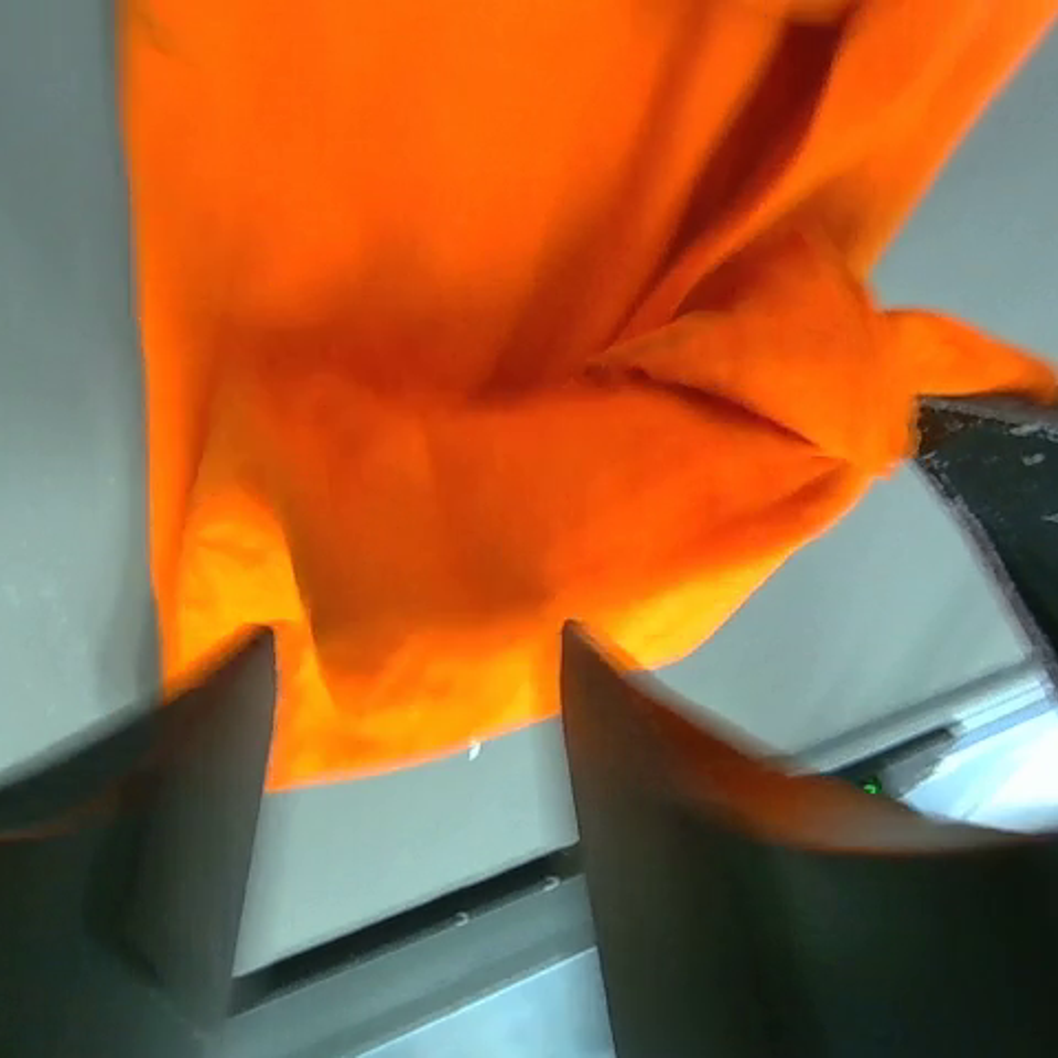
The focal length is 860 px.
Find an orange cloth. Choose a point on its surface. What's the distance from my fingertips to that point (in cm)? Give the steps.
Where the fingertips would meet: pixel (413, 641), depth ≈ 14.9 cm
Orange cloth: pixel (516, 340), depth ≈ 17.4 cm
Ahead = object depth − fingertip depth = 17.4 − 14.9 = 2.5 cm
Right of the fingertips ≈ 2.1 cm
Down from the fingertips ≈ -5.8 cm
Distance = √(ahead² + right² + down²) = √(2.5² + 2.1² + (-5.8)²) = 6.7 cm
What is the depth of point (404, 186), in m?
0.15
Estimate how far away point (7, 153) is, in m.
0.13
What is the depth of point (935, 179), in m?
0.22
